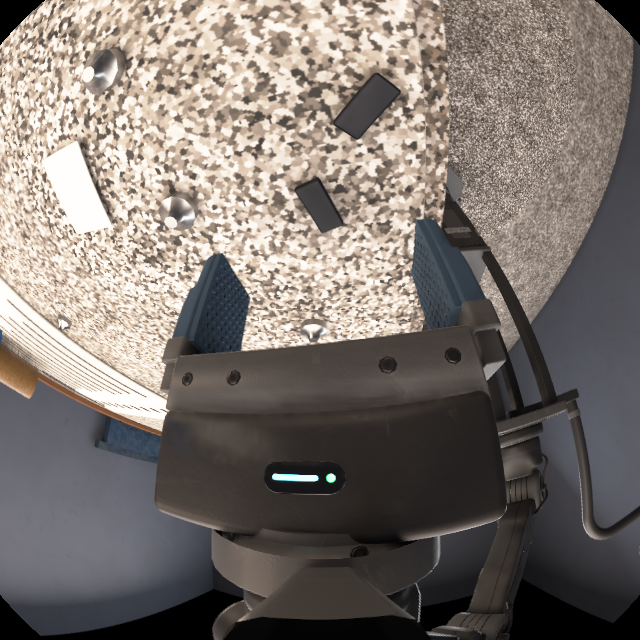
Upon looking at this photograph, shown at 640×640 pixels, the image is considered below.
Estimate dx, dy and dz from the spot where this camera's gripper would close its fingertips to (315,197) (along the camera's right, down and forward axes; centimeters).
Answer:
(-0.4, -4.7, 2.0)

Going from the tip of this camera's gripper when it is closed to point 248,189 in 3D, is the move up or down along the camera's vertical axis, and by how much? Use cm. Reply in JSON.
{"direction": "up", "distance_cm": 5.5}

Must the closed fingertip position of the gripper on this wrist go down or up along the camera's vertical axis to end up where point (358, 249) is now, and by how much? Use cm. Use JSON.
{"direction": "up", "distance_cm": 2.5}

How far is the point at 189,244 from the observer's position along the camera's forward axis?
18.0 centimetres

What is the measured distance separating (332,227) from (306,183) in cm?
3.7

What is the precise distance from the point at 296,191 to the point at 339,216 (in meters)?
0.034

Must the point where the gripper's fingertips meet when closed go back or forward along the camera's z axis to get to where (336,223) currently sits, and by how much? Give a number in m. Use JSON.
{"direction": "forward", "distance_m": 0.037}

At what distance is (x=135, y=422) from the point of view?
104.6 centimetres

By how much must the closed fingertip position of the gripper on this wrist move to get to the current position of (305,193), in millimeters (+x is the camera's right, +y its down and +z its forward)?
(-10, -49, 17)

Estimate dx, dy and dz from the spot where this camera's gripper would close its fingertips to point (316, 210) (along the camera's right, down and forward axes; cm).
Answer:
(-0.3, -4.1, 2.8)

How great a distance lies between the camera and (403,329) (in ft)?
0.946

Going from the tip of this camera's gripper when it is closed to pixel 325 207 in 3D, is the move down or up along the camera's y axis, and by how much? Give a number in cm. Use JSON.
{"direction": "up", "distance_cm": 4.3}

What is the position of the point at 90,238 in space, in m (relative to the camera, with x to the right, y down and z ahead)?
(-0.211, -0.075, 0.158)

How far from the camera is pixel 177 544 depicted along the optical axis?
147.8 cm

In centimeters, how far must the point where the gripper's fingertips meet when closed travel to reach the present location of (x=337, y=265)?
8.0

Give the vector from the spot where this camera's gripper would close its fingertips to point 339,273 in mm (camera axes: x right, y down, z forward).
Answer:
(16, -9, 85)

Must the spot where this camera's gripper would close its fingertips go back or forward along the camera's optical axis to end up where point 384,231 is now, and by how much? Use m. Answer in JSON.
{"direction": "forward", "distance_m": 0.048}

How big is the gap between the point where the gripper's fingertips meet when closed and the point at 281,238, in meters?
0.069

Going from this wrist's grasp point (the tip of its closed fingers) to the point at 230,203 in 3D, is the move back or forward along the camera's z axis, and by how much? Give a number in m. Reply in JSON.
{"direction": "forward", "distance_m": 0.026}

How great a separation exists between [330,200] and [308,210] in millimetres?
16
